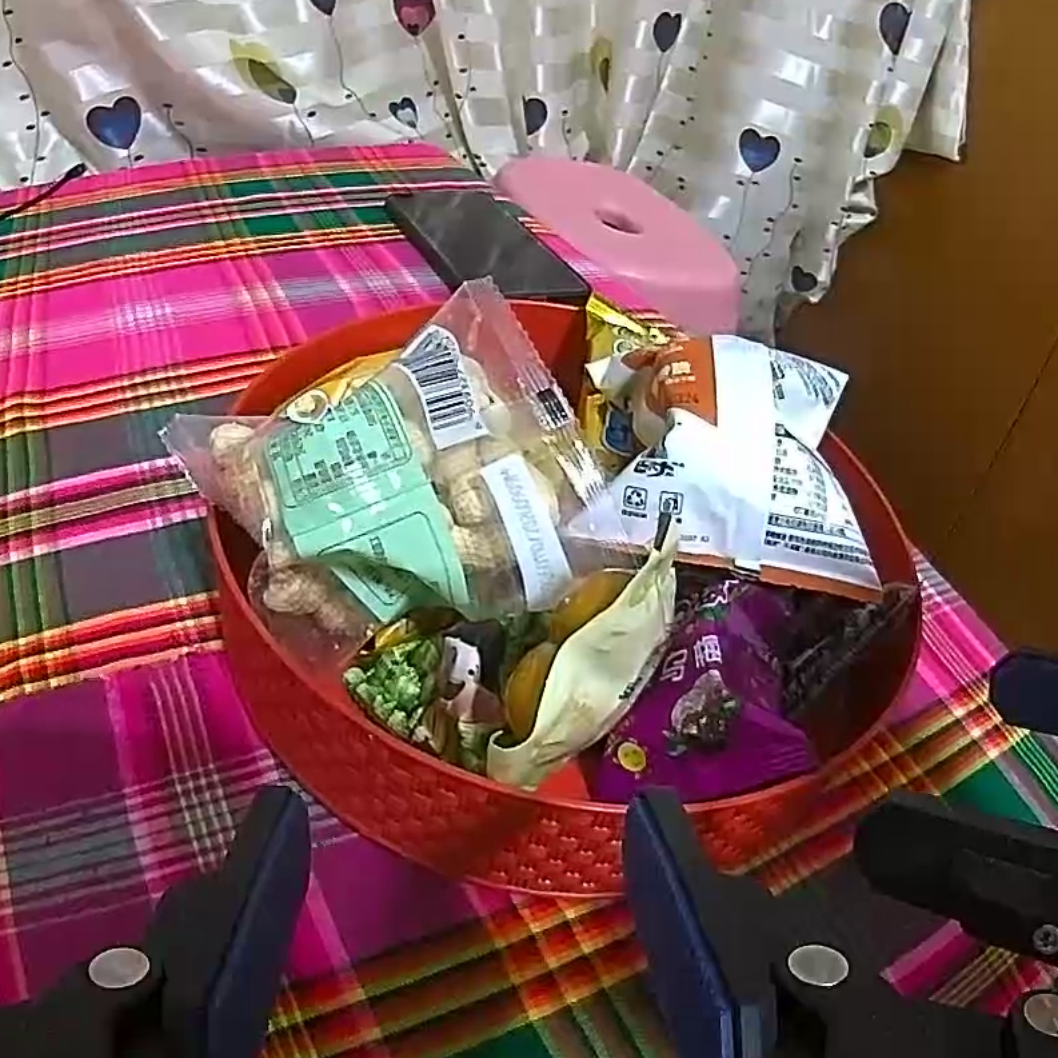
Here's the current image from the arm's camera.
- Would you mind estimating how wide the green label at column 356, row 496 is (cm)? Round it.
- 3cm
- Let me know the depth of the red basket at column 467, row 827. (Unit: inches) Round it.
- 7in
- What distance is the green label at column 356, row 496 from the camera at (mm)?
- 171mm
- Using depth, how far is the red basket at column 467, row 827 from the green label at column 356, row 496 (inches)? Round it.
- 3in
